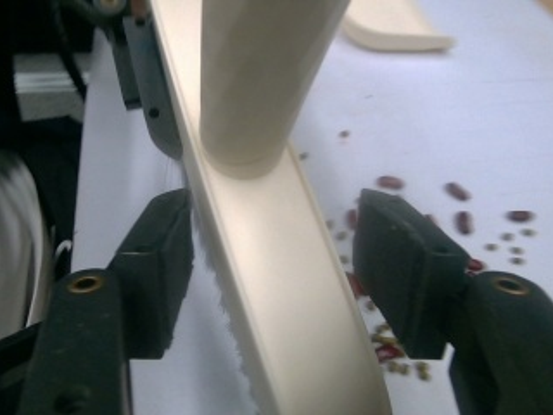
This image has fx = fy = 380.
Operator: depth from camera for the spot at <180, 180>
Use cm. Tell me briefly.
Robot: Roughly 23.5 cm.
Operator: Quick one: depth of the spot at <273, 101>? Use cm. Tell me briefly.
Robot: It's roughly 8.5 cm from the lens.
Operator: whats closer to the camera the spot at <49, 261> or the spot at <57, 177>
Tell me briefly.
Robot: It looks like the spot at <49, 261> is nearer.
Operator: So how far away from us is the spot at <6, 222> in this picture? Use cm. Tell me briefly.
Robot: Estimated at 22.1 cm.
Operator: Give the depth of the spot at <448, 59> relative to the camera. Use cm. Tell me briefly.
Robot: 36.4 cm from the camera.
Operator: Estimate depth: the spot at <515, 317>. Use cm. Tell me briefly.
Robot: Looks like 6.4 cm.
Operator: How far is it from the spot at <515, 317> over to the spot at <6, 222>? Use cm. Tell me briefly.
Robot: My estimate is 26.1 cm.
